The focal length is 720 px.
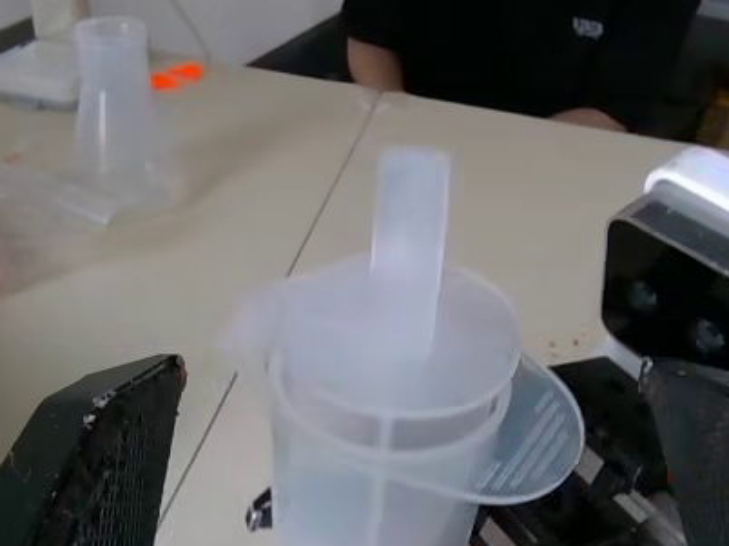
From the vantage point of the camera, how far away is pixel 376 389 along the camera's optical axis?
0.353ft

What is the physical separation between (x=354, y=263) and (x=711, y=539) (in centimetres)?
6.5

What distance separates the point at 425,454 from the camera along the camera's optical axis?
110mm

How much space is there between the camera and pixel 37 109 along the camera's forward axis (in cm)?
66.7

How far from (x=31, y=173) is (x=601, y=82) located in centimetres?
79.6

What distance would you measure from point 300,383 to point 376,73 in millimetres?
1031

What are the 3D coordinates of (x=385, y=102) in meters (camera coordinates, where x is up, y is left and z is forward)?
(0.181, -0.021, 0.786)

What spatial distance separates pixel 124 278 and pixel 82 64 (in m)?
0.152

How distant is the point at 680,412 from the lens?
91 millimetres

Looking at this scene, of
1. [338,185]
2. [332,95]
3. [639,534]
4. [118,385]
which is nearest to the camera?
[118,385]

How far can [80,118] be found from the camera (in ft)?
1.678

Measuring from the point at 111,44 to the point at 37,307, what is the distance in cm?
18.8

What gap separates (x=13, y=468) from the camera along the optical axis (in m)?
0.065

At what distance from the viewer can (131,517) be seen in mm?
78

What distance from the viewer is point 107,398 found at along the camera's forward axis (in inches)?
3.02

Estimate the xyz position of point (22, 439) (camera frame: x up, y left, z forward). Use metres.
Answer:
(-0.017, 0.034, 0.069)

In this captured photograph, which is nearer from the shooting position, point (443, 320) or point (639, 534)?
point (443, 320)

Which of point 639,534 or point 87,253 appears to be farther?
point 87,253

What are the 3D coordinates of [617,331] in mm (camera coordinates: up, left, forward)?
(-15, -64, 184)

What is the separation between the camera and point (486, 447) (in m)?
0.117

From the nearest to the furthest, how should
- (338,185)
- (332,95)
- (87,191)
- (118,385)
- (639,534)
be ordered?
(118,385) → (639,534) → (87,191) → (338,185) → (332,95)

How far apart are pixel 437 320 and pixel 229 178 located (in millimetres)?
508
